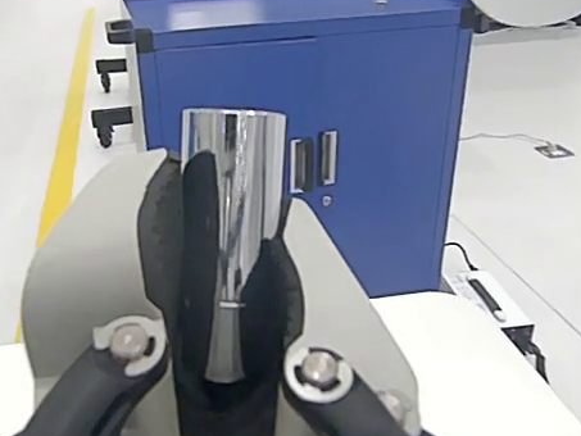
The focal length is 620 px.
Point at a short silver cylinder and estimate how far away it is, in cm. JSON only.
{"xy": [241, 137], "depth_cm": 10.9}
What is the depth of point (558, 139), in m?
2.69
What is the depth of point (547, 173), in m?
2.38
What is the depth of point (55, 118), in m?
3.05
